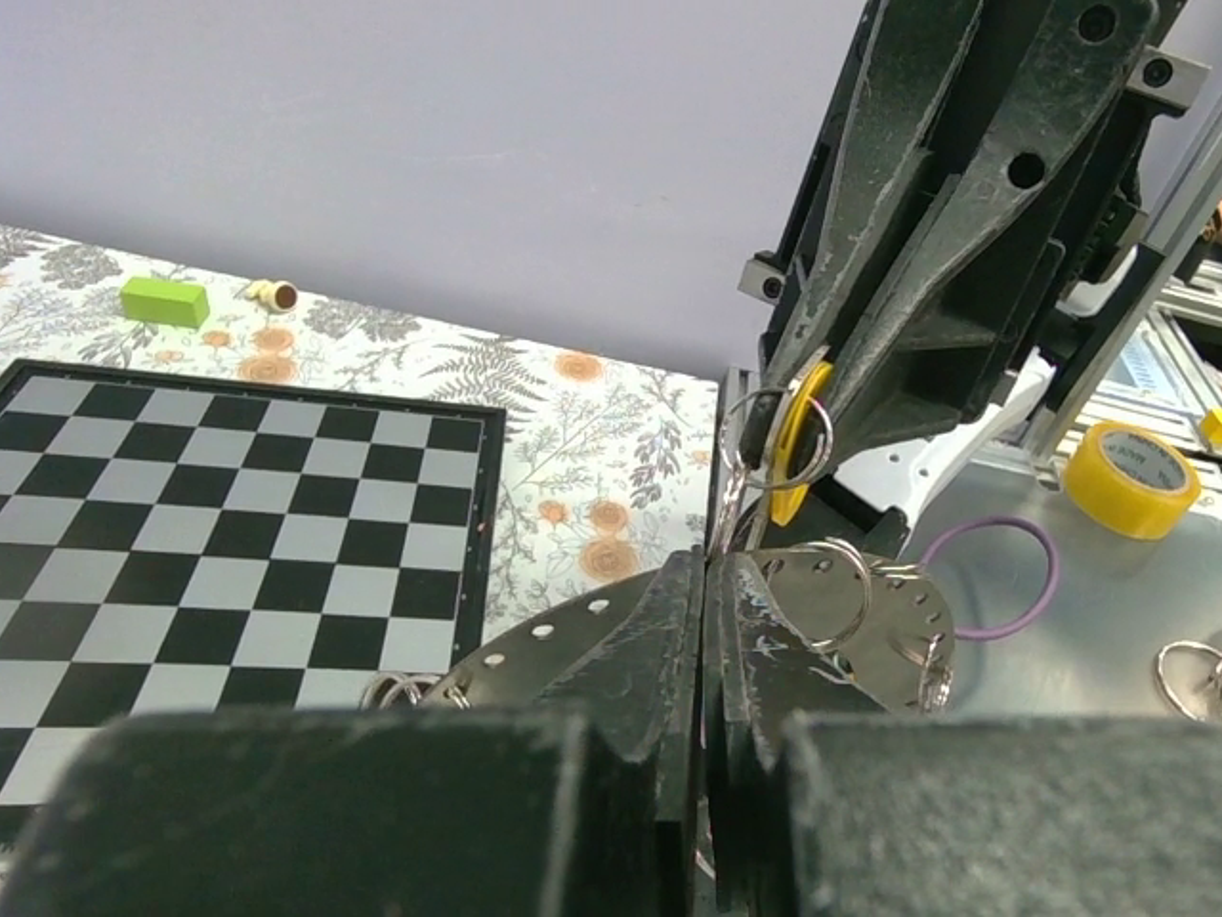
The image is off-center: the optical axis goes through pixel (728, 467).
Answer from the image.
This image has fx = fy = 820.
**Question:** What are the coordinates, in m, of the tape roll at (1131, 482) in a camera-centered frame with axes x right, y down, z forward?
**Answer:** (0.343, 0.013, 0.695)

